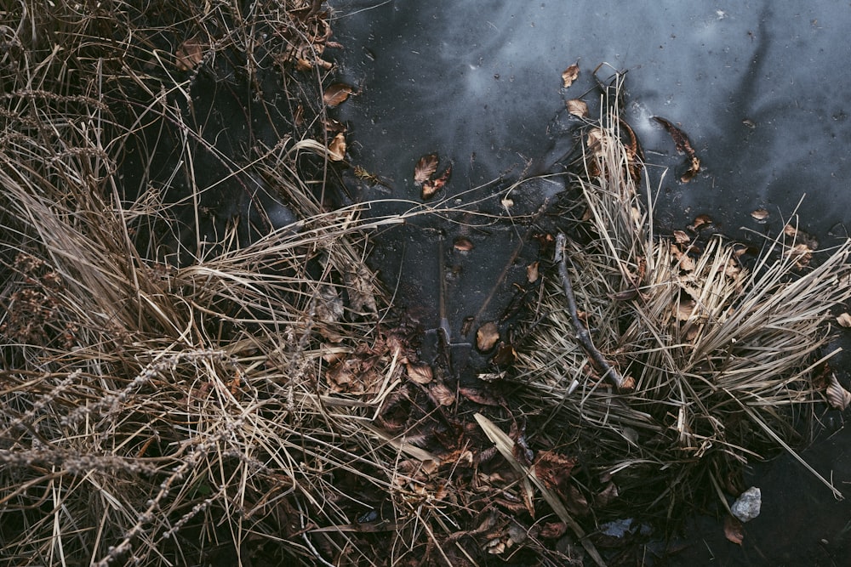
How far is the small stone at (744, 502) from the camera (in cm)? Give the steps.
Opposite edges: (749, 488), (749, 521)
True size ≈ 12.1 cm
Apparent size = 521 - 488 = 33 px
Focal length ≈ 640 px
Depth = focal length × true size / apparent size = 640 × 12.1 / 33 = 234.7 cm
